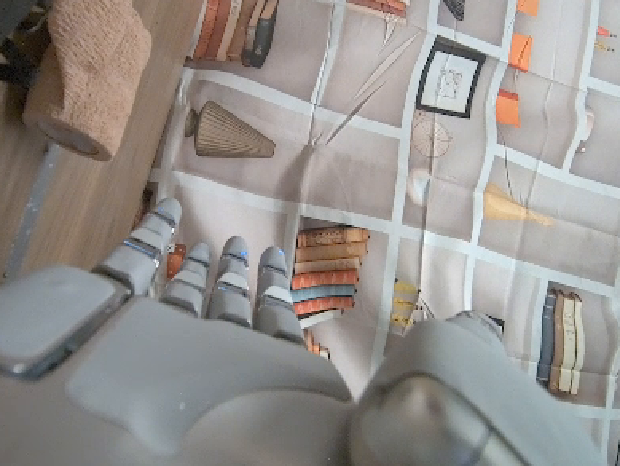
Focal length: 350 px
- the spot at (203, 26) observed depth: 52 centimeters
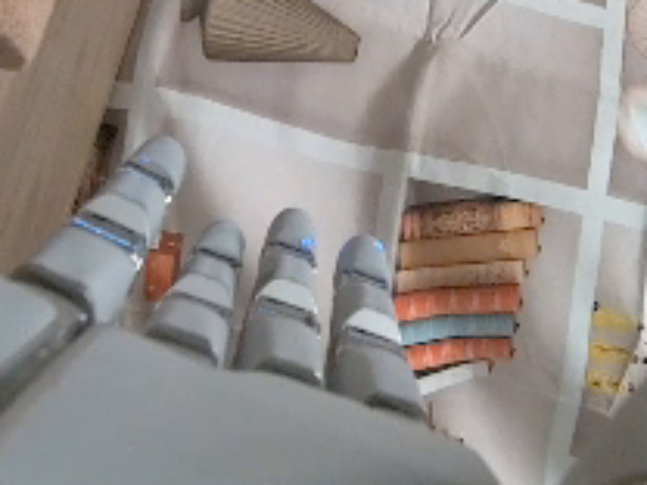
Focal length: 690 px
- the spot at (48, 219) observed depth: 44 centimeters
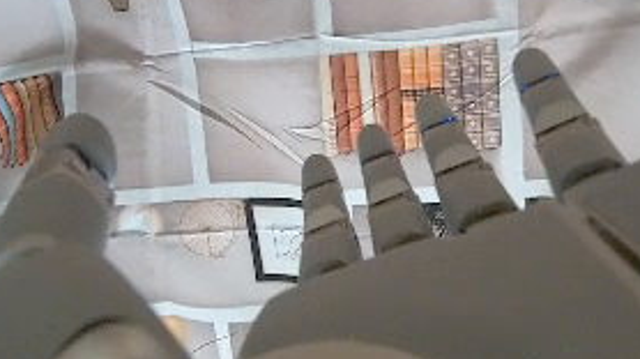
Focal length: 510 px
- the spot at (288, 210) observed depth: 60 centimeters
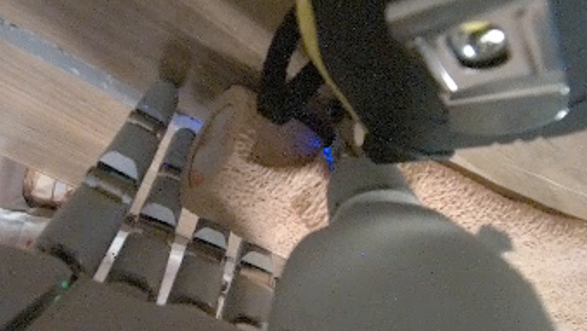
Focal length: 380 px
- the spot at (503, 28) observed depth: 6 centimeters
